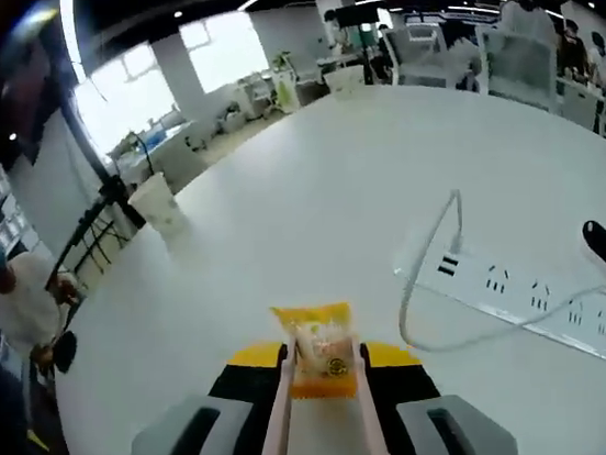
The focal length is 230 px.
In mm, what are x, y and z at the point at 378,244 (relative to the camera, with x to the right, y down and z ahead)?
(69, 16, 205)

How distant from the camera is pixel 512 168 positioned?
0.289 metres

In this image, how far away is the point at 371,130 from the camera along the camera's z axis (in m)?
0.421

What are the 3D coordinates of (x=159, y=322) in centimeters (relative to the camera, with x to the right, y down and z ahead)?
(-13.4, 8.4, 17.1)

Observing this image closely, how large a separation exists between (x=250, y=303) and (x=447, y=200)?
24.3 centimetres

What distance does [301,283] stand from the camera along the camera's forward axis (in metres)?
0.187

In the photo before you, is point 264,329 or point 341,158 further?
point 341,158

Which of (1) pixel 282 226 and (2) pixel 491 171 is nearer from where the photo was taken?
(1) pixel 282 226

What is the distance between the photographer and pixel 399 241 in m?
0.205

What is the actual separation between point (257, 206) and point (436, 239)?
0.202 meters

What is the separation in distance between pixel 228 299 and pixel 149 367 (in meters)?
0.100

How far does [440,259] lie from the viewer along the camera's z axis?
0.594ft

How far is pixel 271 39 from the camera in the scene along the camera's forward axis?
309.3 centimetres

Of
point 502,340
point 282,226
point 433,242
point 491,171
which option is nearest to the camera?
point 502,340

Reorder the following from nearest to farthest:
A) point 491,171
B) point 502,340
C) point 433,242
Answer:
1. point 502,340
2. point 433,242
3. point 491,171

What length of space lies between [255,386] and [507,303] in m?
0.202

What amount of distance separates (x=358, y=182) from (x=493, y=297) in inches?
8.03

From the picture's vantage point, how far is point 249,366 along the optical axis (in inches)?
3.15

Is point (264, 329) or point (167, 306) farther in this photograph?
point (167, 306)

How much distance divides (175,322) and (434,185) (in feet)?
1.082

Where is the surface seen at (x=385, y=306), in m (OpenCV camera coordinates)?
(0.062, 0.059, 0.160)

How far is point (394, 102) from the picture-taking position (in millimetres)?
604

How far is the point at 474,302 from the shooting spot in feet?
0.470
